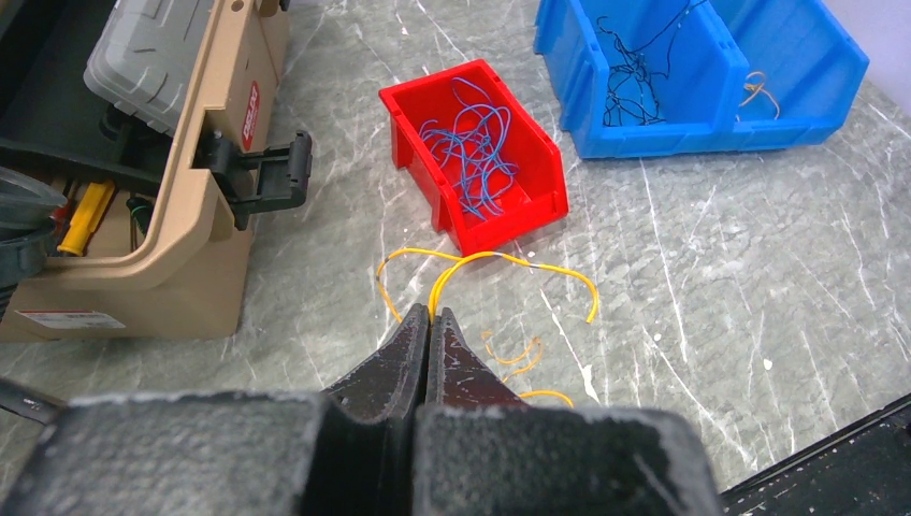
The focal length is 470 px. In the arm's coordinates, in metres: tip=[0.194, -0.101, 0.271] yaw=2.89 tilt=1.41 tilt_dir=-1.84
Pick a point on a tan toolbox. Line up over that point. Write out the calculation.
Tan toolbox: pixel (58, 306)
Spot straight below the gripper: (413, 441)
Offset right in the image: about -0.245 m
Offset up in the image: about 0.064 m
Image right, in the arm's axes = (cos(yaw), sin(yaw)) = (cos(2.89), sin(2.89)) = (-0.969, 0.249)
Image up, in the arm's axes = (-sin(yaw), cos(yaw)) = (-0.249, -0.969)
Move = offset right * image right + offset up * image up = -0.245 * (-0.969, 0.249) + 0.064 * (-0.249, -0.969) = (0.221, -0.123) m
New position = tip + move = (0.194, -0.101) + (0.221, -0.123) = (0.415, -0.224) m
Length of the move = sqrt(0.221^2 + (-0.123)^2) = 0.253 m
Lined up already (within 0.02 m)? 0.253 >= 0.02, so no
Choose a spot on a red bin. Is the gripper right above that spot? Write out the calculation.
Red bin: pixel (419, 101)
Spot straight below the gripper: (413, 441)
Offset right in the image: about -0.014 m
Offset up in the image: about 0.314 m
Image right, in the arm's axes = (cos(yaw), sin(yaw)) = (cos(2.89), sin(2.89)) = (-0.969, 0.249)
Image up, in the arm's axes = (-sin(yaw), cos(yaw)) = (-0.249, -0.969)
Move = offset right * image right + offset up * image up = -0.014 * (-0.969, 0.249) + 0.314 * (-0.249, -0.969) = (-0.065, -0.308) m
New position = tip + move = (0.194, -0.101) + (-0.065, -0.308) = (0.129, -0.409) m
Length of the move = sqrt((-0.065)^2 + (-0.308)^2) = 0.315 m
Lined up (within 0.02 m)? 0.315 >= 0.02, so no
